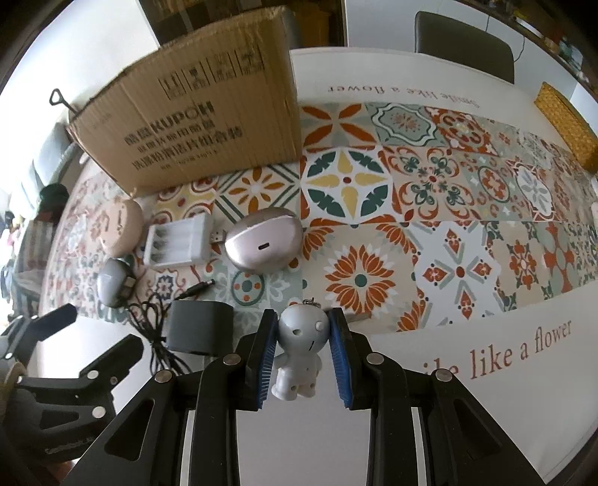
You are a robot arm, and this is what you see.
I'd like to know which is nearer the camera: point [298, 344] or point [237, 68].
(A) point [298, 344]
(B) point [237, 68]
A
Depth reading at point [305, 331]?
(A) 44 mm
(B) 95 mm
B
distance from point [298, 344] to point [305, 331]?
7 mm
Need to know if point [319, 72] is further from the camera than point [423, 178].
(A) No
(B) Yes
B
Give me the depth of point [466, 257].
(A) 86 mm
(B) 168 mm
B
how far away is point [423, 178] from point [319, 72]
(A) 289 mm
(B) 146 mm
A
I'd like the distance from the camera to point [265, 198].
(A) 217 mm
(B) 314 mm
A
What's the as-the-crow-flies distance from point [265, 198] to point [237, 68]?
(A) 125 mm
(B) 228 mm
(C) 415 mm
A
